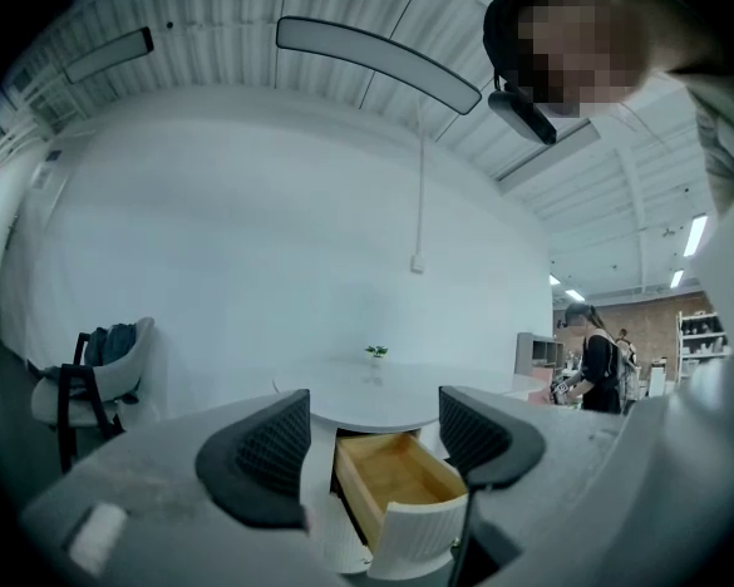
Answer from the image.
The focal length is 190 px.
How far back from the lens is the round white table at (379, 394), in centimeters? It's roughly 45.5 cm from the lens.
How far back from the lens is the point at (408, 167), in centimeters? It's roughly 115.9 cm from the lens.
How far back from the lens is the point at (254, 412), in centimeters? It's roughly 7.6 cm from the lens.
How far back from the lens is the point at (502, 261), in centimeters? It's roughly 135.3 cm from the lens.
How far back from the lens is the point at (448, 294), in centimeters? It's roughly 110.9 cm from the lens.
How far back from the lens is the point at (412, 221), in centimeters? It's roughly 109.6 cm from the lens.
